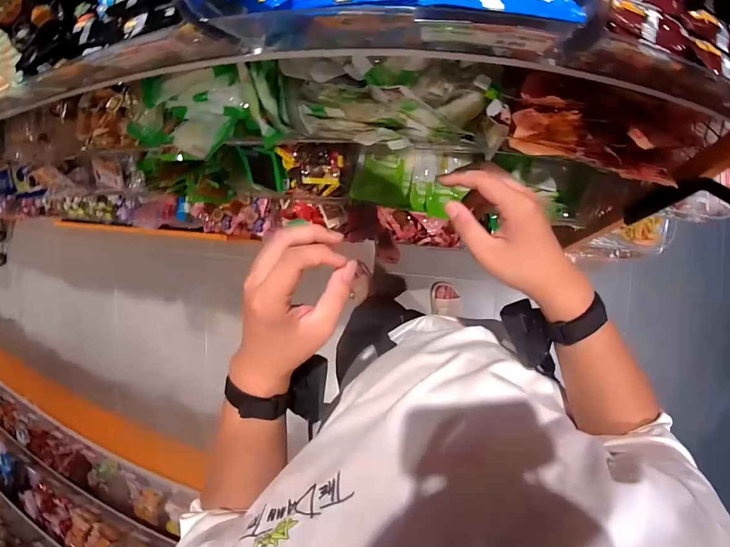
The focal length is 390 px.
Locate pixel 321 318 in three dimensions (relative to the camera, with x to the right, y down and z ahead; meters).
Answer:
(-0.035, 0.037, 0.311)

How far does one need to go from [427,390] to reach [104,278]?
2.048 meters

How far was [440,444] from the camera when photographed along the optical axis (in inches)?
11.12

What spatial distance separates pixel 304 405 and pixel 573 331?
0.903 feet

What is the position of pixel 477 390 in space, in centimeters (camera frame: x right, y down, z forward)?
(10.3, 10.8, 33.3)

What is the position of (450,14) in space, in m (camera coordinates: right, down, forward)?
(0.048, -0.141, 0.173)

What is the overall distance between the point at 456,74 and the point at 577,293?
25.1cm

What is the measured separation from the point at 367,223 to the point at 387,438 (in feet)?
2.358

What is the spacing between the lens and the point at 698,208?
48.9 centimetres

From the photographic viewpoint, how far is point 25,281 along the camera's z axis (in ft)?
6.117

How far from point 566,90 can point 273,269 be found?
1.087 feet

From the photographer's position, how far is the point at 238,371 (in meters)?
0.333

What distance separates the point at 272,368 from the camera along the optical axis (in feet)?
1.033

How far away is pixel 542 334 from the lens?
1.151 ft

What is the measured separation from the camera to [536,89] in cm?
33.9

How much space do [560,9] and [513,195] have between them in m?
0.168

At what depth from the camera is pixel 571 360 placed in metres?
0.331

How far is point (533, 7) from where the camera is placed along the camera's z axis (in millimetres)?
160
